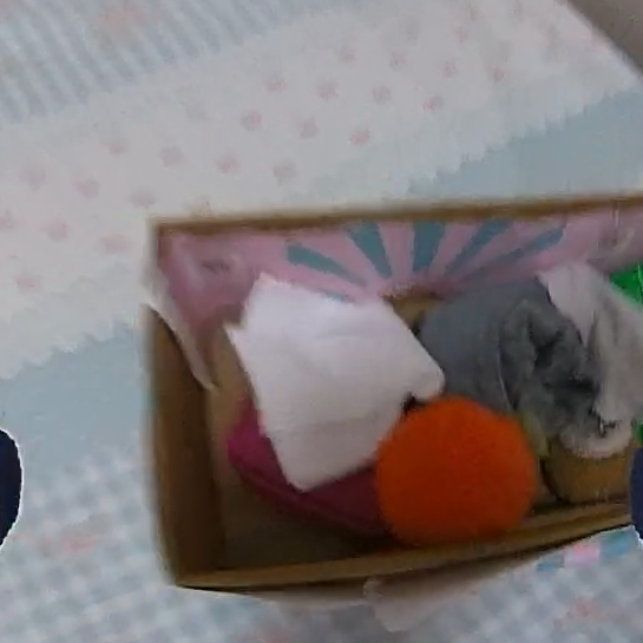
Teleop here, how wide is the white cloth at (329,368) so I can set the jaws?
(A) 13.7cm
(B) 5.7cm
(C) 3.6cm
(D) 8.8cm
D
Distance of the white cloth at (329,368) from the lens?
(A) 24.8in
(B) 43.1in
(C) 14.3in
C
